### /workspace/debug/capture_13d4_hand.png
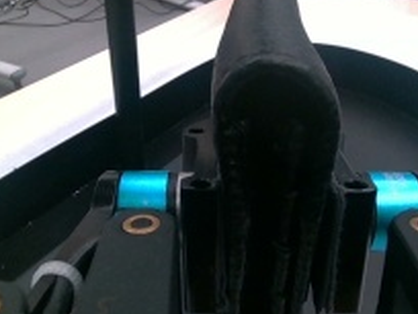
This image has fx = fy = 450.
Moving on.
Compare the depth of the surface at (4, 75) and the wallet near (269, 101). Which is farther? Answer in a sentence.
The surface at (4, 75), it's more distant.

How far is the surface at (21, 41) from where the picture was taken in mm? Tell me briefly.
About 1847 millimetres from the camera.

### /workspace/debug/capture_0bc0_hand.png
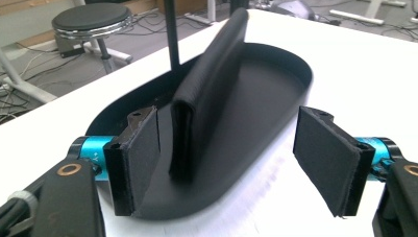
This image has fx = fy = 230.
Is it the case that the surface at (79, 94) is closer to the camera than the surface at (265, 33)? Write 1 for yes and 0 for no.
1

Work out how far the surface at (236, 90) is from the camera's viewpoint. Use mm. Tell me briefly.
311 millimetres, roughly.

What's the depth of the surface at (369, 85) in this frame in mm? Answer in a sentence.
The depth is 313 millimetres.

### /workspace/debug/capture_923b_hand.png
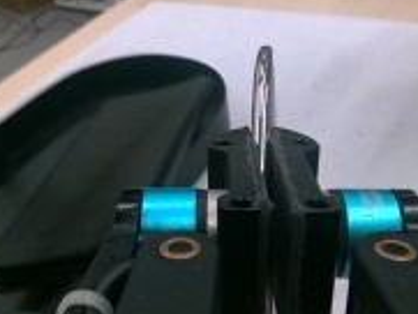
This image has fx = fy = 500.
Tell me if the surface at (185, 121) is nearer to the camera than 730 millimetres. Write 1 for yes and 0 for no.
1

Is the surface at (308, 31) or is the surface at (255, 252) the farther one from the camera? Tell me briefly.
the surface at (308, 31)

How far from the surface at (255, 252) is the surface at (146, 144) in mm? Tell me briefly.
About 232 millimetres.

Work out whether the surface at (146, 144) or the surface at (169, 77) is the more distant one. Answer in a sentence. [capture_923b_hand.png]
I'd go with the surface at (169, 77).

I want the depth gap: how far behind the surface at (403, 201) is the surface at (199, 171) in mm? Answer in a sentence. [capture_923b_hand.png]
The surface at (199, 171) is 249 millimetres farther back.

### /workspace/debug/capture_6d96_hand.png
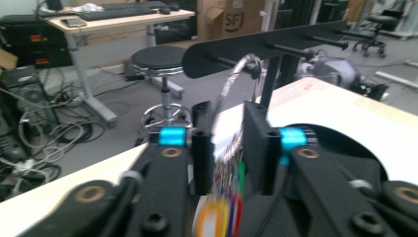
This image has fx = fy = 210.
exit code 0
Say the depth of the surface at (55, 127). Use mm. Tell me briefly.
Approximately 1318 millimetres.

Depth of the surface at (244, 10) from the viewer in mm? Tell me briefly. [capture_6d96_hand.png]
Approximately 2324 millimetres.

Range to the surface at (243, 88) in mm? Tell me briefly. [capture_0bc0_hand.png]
315 millimetres.

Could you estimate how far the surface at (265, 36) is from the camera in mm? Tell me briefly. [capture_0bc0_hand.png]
Close to 439 millimetres.

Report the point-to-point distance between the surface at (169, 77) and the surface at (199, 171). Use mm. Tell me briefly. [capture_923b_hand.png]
125 millimetres or so.

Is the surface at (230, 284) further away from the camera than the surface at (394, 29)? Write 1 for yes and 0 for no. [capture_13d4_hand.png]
0

